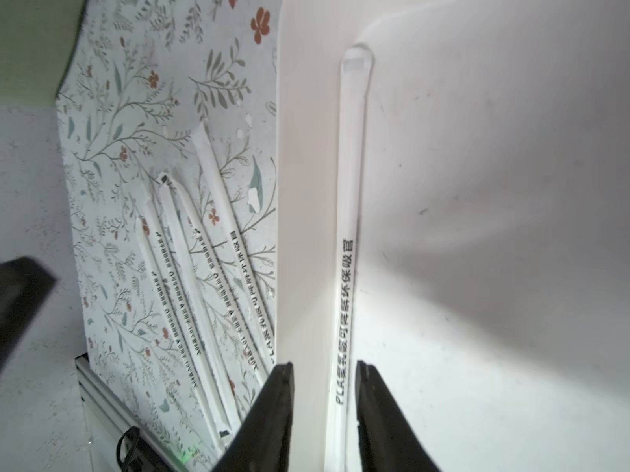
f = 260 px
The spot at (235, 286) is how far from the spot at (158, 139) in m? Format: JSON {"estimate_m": 0.146}
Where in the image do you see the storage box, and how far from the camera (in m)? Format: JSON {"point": [521, 205], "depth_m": 0.099}
